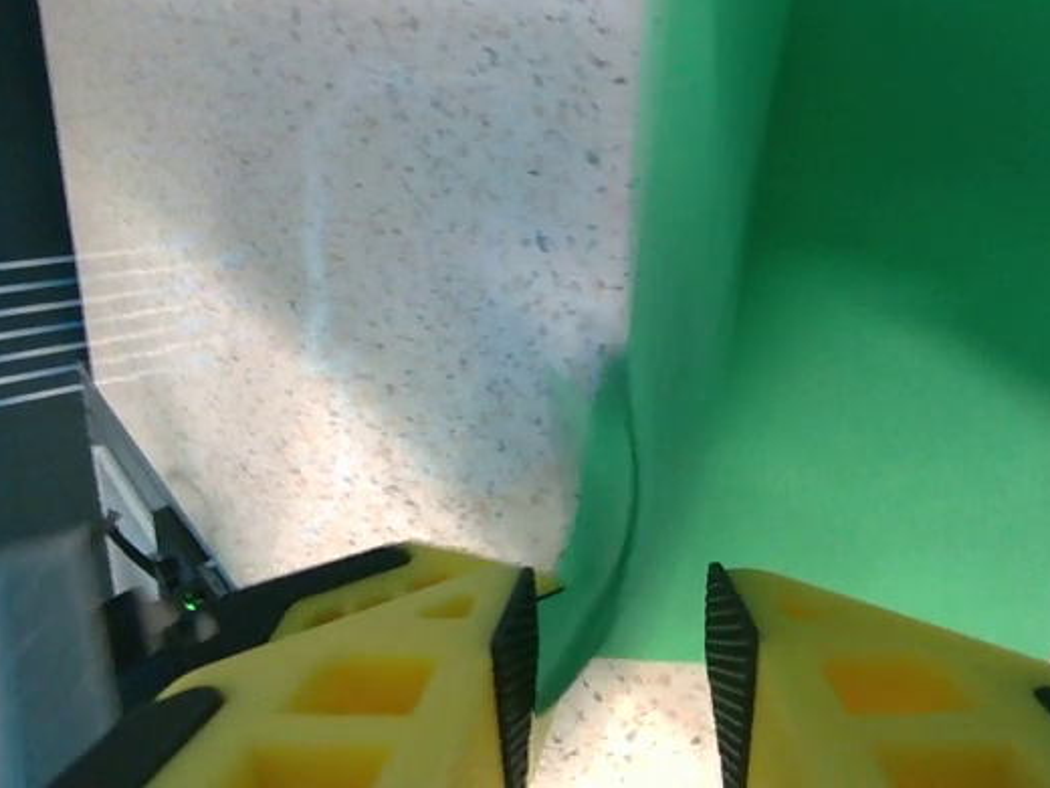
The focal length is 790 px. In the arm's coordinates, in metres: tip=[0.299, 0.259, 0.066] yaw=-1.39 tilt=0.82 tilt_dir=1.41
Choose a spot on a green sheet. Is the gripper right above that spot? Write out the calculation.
Green sheet: pixel (941, 328)
Going straight down, the gripper lands at: (866, 462)
Gap right in the image ~ 0.011 m
Gap up in the image ~ 0.025 m
Image right, in the arm's axes = (cos(yaw), sin(yaw)) = (cos(-1.39), sin(-1.39)) = (0.180, -0.984)
Image up, in the arm's axes = (-sin(yaw), cos(yaw)) = (0.984, 0.180)
Move = gap right * image right + gap up * image up = 0.011 * (0.180, -0.984) + 0.025 * (0.984, 0.180) = (0.027, -0.006) m
Target = tip + move = (0.299, 0.259) + (0.027, -0.006) = (0.326, 0.253) m
Length of the move = sqrt(0.027**2 + (-0.006)**2) = 0.028 m
Lined up (within 0.02 m)? 0.028 >= 0.02, so no
